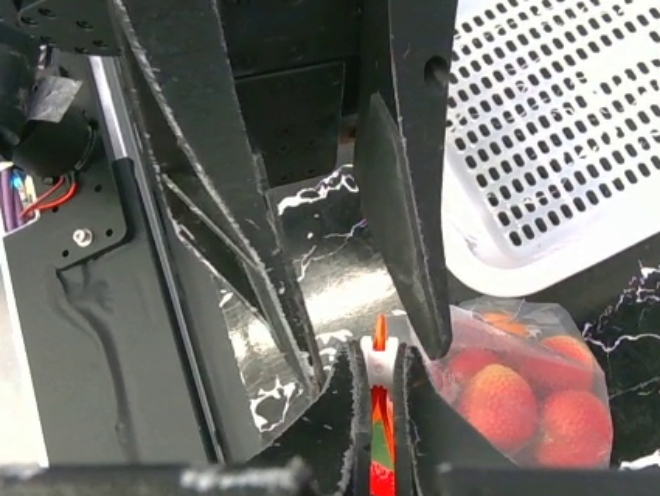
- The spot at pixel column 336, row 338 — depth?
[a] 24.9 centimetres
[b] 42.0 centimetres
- b
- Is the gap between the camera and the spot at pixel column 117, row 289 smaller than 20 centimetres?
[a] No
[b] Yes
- a
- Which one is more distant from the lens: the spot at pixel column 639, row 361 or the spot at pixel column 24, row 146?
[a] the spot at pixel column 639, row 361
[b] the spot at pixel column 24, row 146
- b
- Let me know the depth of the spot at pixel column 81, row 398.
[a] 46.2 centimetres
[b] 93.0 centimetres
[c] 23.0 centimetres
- a
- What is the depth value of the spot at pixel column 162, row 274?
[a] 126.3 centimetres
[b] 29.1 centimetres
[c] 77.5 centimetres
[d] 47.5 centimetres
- d
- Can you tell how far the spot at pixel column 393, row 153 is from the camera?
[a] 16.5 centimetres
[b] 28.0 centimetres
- a
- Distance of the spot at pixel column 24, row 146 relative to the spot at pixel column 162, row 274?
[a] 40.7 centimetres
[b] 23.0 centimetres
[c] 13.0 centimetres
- c
